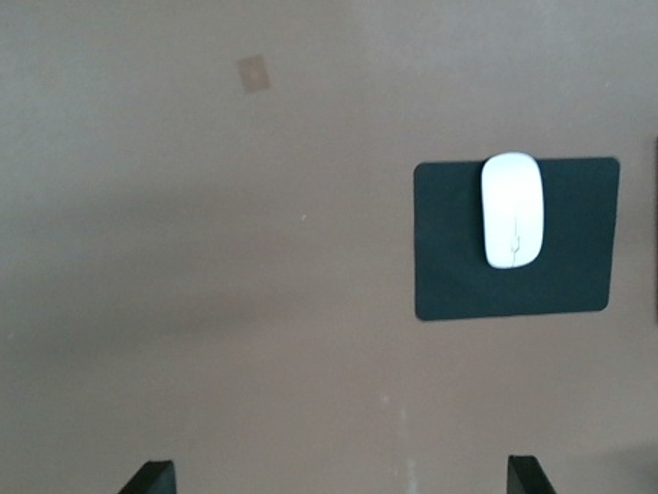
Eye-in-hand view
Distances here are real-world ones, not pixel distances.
Operator: I'm wondering how far point 559,265 is from point 107,44.
Robot: Approximately 18.6 inches.
Operator: Can you tell me which is farther away, point 632,19 or point 44,425?
Robot: Point 44,425.
Operator: Can you tell me which is farther away, point 596,382 or point 107,44?
Robot: Point 596,382.
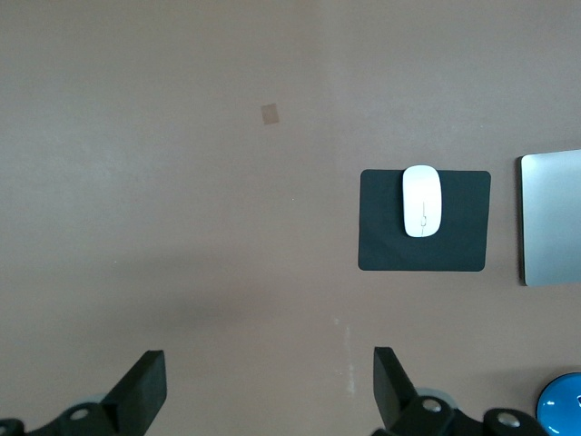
Operator: I'm wondering how far point 115,315 is from point 202,147.
Robot: Approximately 12.5 inches.
